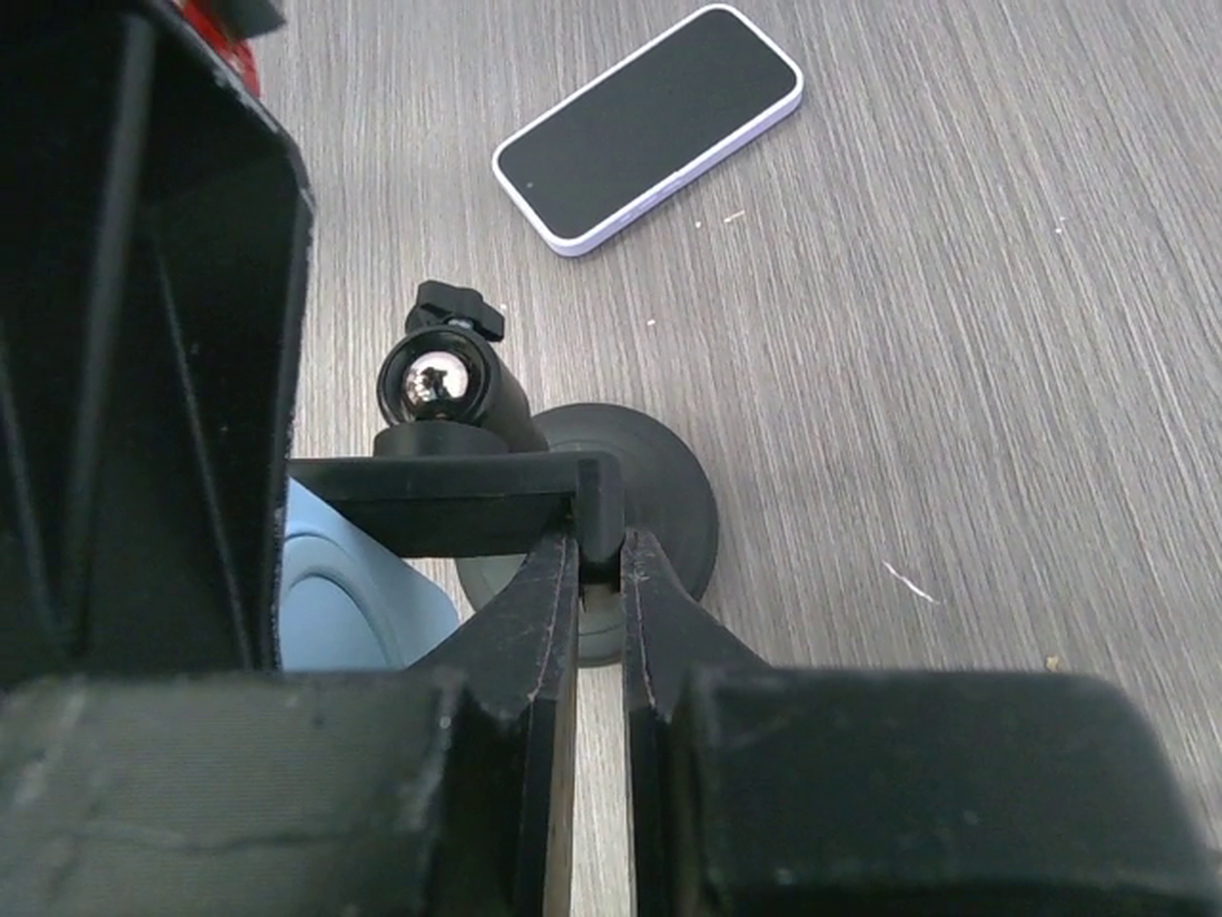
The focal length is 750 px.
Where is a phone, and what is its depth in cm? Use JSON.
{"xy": [711, 85], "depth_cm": 36.8}
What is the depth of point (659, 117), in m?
0.367
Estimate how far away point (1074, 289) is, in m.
0.322
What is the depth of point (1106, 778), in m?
0.031
